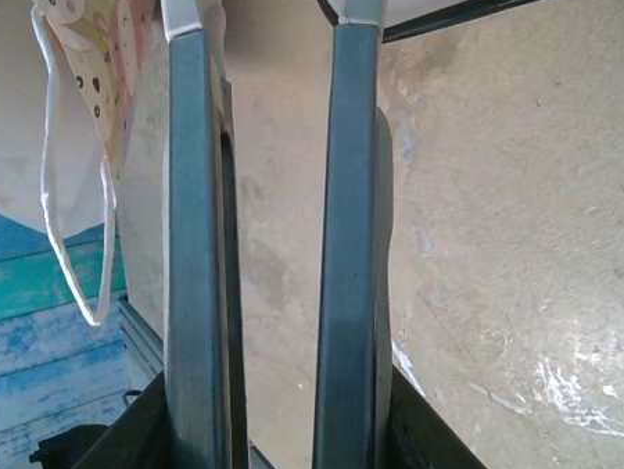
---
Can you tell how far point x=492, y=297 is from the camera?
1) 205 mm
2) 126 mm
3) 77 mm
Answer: 1
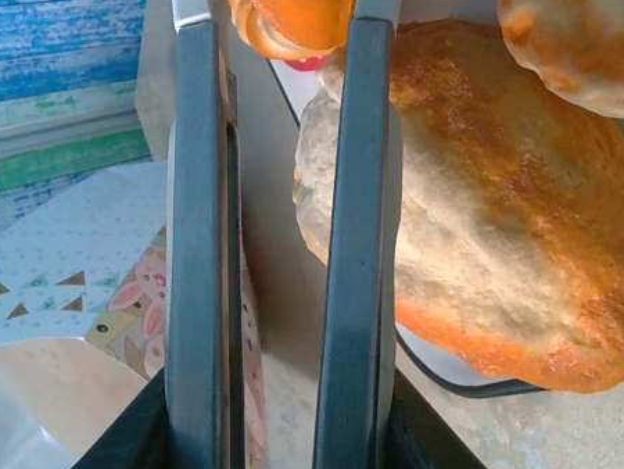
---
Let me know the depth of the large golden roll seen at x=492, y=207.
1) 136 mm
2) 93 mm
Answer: 1
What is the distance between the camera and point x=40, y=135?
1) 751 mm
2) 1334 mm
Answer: 1
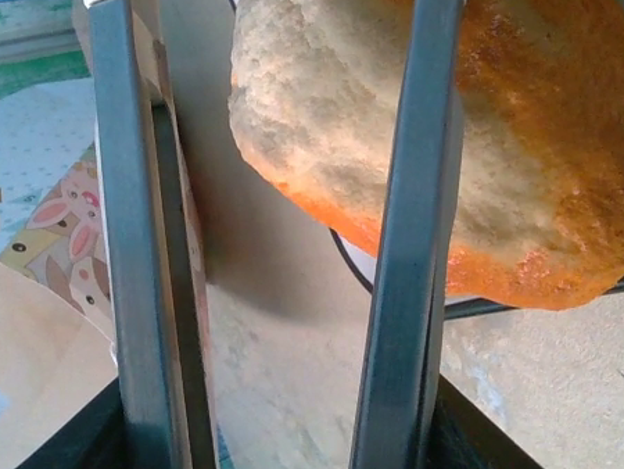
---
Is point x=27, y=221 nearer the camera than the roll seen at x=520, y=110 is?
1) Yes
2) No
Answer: 2
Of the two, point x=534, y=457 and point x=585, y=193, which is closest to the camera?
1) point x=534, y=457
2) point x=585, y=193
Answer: 2
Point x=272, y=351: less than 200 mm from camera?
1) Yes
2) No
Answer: 2
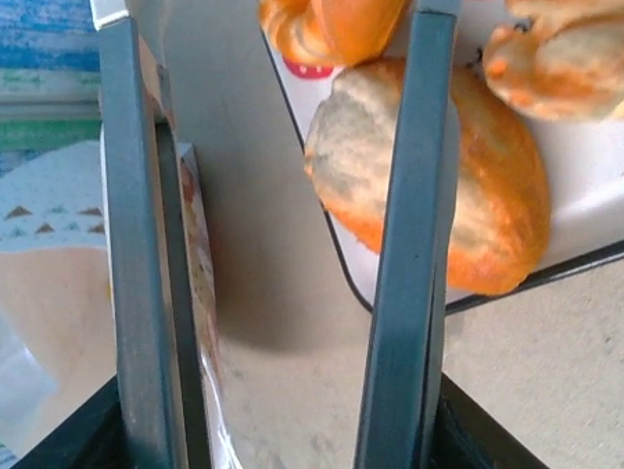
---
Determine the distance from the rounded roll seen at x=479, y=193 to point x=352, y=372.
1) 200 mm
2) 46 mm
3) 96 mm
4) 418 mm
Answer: 1
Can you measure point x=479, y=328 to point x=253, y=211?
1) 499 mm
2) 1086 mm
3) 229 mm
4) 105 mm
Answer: 3
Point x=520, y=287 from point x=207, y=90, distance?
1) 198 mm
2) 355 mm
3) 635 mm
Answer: 2
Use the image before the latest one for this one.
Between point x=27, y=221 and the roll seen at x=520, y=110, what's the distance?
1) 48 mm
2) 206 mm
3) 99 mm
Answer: 2
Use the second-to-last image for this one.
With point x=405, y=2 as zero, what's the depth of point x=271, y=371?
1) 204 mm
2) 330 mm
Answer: 2
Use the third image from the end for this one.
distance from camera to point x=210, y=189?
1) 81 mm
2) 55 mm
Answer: 1
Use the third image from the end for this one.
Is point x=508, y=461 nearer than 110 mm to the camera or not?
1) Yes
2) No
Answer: 2
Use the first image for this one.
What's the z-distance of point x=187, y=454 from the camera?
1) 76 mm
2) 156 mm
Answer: 1
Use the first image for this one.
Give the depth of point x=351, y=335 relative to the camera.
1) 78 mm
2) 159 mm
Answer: 1
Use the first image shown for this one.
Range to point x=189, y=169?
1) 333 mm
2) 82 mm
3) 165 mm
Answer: 2
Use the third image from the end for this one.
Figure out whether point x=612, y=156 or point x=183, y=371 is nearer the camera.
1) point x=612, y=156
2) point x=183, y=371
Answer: 2
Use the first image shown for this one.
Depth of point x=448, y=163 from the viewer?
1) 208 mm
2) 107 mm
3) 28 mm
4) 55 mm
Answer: 1
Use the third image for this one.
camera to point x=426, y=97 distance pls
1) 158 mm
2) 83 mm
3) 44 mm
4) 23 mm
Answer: 2
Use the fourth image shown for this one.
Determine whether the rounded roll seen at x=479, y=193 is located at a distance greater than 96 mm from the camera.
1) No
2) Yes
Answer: 2
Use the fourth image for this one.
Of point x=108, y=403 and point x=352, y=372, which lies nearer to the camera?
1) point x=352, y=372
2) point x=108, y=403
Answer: 2
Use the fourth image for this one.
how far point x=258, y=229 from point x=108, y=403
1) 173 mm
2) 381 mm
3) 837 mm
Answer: 2
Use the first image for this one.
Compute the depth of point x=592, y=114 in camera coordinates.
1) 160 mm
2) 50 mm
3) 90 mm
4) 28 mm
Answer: 1
